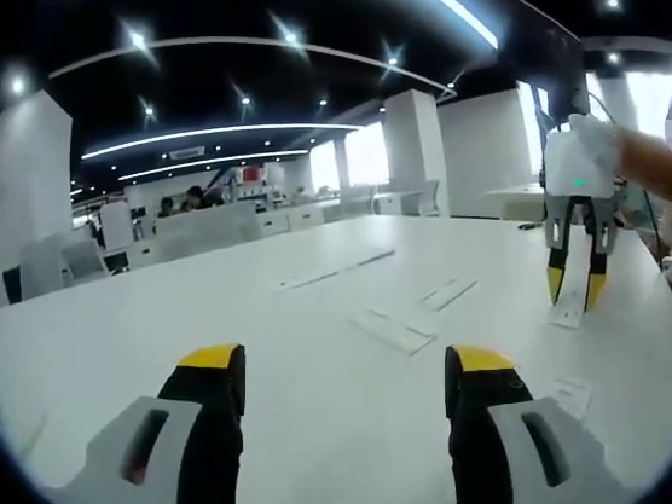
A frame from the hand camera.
Is the distance from the camera to point x=312, y=187 greater than the distance to point x=196, y=238? Write 1 for yes and 0 for no.
1
distance from point x=312, y=187 to point x=219, y=330? (in inches) Tell me briefly.
It comes to 212.6 inches.
How far does point x=219, y=330 lie from the point of view of this shot? (in inches) Tell me briefly.
Estimated at 12.7 inches.
Which one is farther, camera-wise: point x=346, y=272 or point x=316, y=458? Tell me briefly.
Point x=346, y=272 is further away.
